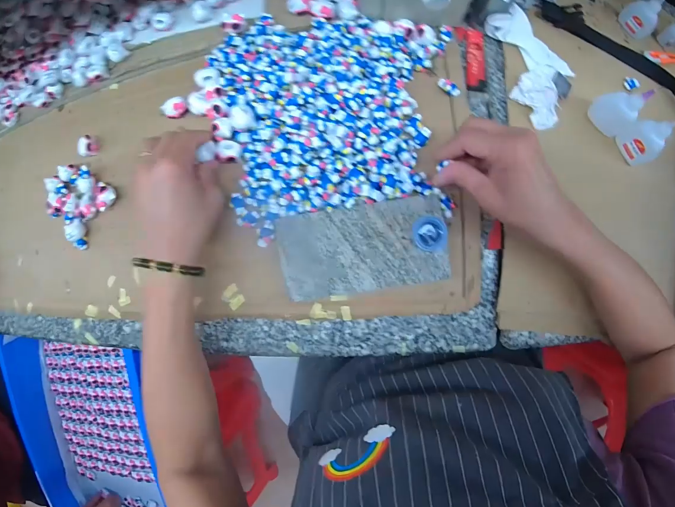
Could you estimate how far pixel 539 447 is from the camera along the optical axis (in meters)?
0.20

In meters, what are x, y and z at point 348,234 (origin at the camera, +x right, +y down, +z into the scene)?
(0.010, -0.017, 0.318)

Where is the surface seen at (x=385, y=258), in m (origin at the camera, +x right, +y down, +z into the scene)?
(0.041, 0.004, 0.314)

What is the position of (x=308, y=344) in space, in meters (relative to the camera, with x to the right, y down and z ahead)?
(-0.028, 0.089, 0.349)

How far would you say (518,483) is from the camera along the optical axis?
6.87 inches

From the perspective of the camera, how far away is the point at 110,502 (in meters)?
0.63

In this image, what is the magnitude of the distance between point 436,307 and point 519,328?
0.10 metres

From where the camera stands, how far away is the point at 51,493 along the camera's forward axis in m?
0.53

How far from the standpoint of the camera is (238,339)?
1.164 feet

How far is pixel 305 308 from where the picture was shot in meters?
0.34

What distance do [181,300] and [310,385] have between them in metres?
0.24

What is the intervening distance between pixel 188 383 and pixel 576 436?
11.93 inches

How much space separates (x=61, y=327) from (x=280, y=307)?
307 millimetres

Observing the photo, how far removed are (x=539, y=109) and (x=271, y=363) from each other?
1.560ft

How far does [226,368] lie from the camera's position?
99.5 centimetres

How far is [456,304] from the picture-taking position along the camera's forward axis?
33.3cm

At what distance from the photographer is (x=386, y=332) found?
0.35 m
